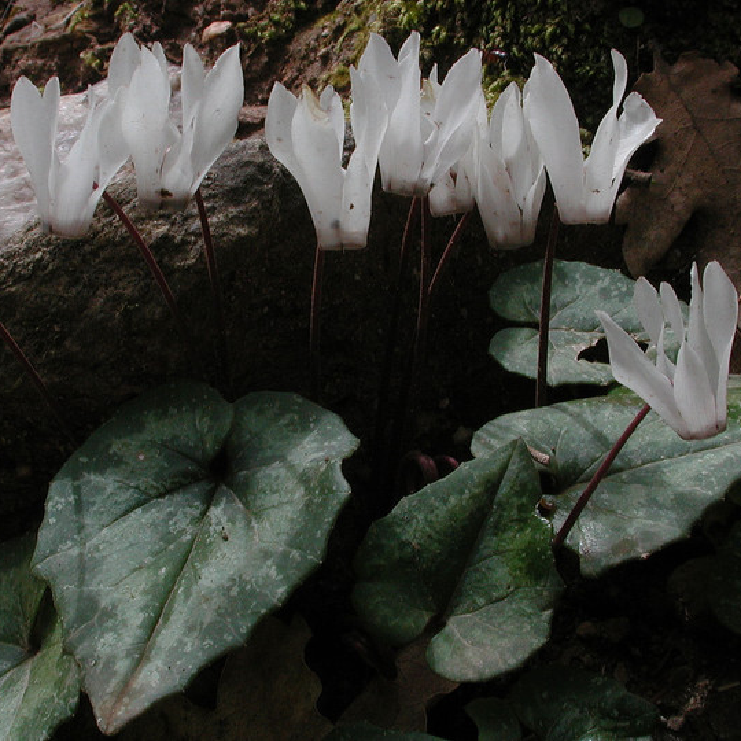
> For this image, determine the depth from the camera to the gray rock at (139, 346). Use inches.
7.7
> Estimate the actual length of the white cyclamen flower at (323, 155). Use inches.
0.8
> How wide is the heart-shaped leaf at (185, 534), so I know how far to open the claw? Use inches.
1.7
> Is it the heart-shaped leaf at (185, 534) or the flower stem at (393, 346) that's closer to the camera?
heart-shaped leaf
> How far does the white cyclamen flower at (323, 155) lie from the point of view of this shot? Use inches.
6.5
